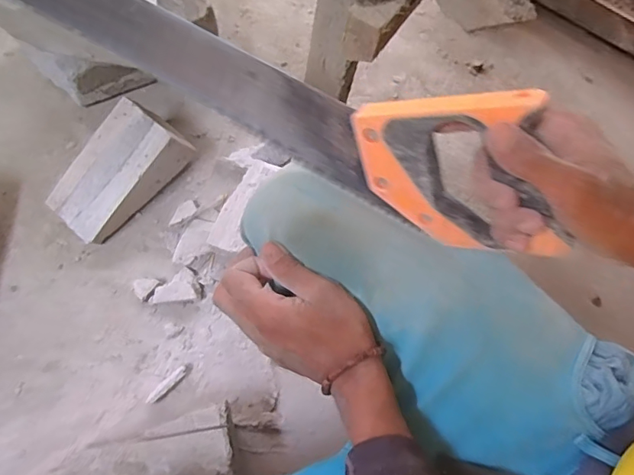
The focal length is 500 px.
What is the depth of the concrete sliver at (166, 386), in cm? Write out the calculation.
Endpoints: (146, 403), (186, 367)
Real size ≈ 7.3 cm
Size in pixels = √((186 − 146)² + (403 − 367)²) = 54 px
Distance from the camera = focal length × real size ÷ size in pixels = 500 × 7.3 ÷ 54 = 67.6 cm
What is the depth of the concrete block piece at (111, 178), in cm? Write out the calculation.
Endpoints: (164, 120), (64, 222)
Real size ≈ 21.3 cm
Size in pixels = √((164 − 64)² + (222 − 120)²) = 143 px
Distance from the camera = focal length × real size ÷ size in pixels = 500 × 21.3 ÷ 143 = 74.5 cm
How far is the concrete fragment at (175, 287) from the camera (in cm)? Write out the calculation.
Endpoints: (150, 303), (192, 272)
Real size ≈ 7.6 cm
Size in pixels = √((192 − 150)² + (303 − 272)²) = 52 px
Distance from the camera = focal length × real size ÷ size in pixels = 500 × 7.6 ÷ 52 = 73.1 cm
